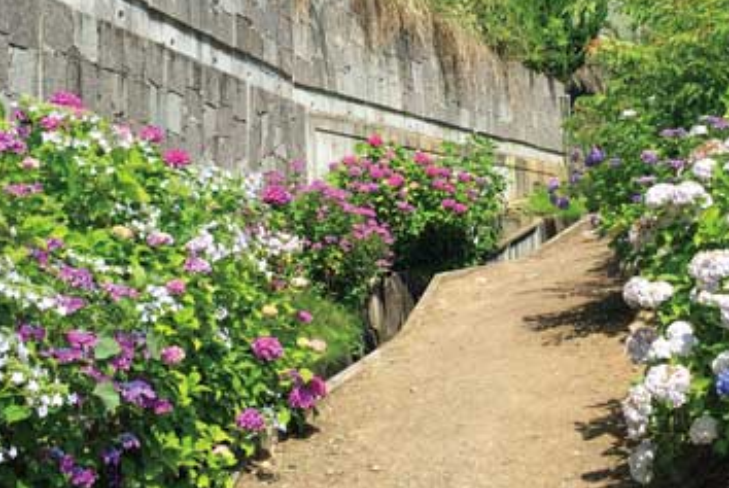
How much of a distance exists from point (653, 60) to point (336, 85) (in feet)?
13.6

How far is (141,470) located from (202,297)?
2.29ft

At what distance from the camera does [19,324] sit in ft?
9.33

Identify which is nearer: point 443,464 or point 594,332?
point 443,464

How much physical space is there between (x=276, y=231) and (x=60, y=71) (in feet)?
5.37

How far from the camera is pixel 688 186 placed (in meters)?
3.94

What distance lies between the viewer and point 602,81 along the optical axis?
1894 centimetres

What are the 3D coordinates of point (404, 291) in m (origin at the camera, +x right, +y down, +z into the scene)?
(0.37, 0.42, 9.41)

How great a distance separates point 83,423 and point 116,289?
41 cm

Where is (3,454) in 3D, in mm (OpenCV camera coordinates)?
(-874, 505, 2610)

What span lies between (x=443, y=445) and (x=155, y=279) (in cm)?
218

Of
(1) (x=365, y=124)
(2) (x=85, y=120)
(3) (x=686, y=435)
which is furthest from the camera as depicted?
(1) (x=365, y=124)

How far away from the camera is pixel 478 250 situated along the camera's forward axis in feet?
36.8

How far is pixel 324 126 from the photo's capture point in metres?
10.0

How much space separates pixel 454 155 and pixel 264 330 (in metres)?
6.77

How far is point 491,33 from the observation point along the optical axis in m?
15.1

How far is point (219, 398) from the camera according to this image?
14.0 feet

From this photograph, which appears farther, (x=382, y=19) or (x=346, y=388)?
(x=382, y=19)

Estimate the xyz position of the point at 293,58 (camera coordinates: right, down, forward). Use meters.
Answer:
(-0.64, -1.68, 9.34)

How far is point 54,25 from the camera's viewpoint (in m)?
5.79

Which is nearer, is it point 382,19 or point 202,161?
point 202,161

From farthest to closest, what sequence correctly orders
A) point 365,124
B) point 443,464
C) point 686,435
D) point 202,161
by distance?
point 365,124, point 202,161, point 443,464, point 686,435

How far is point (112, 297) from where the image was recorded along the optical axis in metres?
3.27
